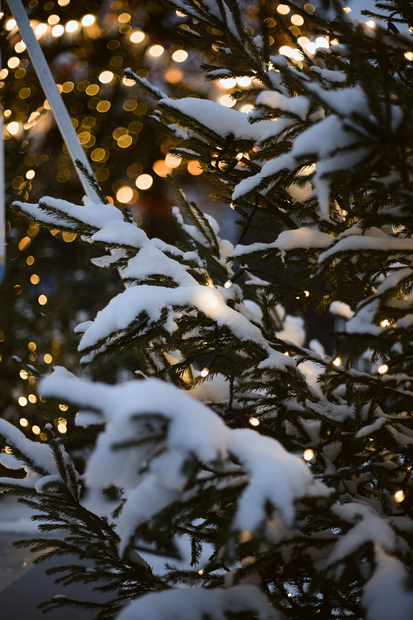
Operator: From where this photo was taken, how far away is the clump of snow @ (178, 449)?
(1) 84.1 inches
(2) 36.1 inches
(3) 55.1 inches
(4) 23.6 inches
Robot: 4
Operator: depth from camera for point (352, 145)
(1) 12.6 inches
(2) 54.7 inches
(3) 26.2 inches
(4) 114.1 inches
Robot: 3
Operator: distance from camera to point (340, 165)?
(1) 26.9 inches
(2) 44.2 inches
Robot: 1
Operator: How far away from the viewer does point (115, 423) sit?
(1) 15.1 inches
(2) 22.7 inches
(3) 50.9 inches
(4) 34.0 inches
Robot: 2
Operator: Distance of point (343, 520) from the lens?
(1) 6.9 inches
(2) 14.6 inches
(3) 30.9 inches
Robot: 3
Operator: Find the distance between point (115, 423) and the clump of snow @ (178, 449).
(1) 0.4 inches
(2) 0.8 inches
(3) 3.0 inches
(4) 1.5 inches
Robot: 3
